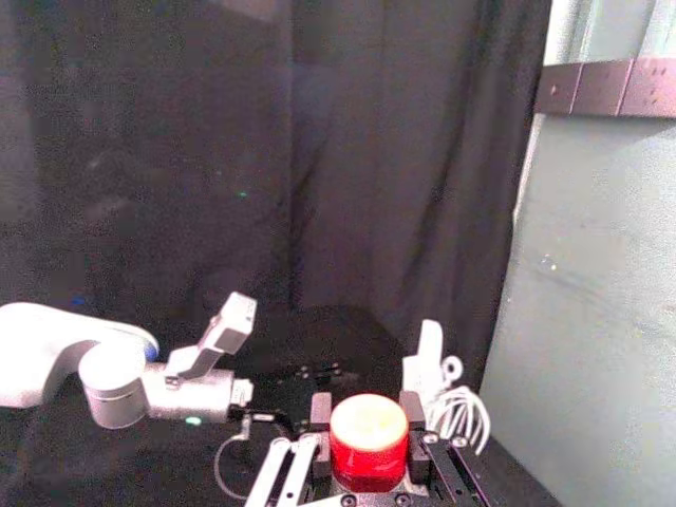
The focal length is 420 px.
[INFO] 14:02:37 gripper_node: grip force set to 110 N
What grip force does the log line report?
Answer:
110 N
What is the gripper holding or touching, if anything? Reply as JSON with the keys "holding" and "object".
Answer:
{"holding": true, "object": "red round object"}
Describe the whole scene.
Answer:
A gripper is at the bottom of the view, with a round object between its jaws. A white and silver robot arm reaches in from the left, and a bundle of pale cable sits to the right. Dark curtains hang behind, next to a light grey wall panel.
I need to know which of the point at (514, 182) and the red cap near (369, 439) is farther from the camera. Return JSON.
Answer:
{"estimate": "point at (514, 182)"}
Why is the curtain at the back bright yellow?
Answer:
It isn't yellow; the curtain is black.
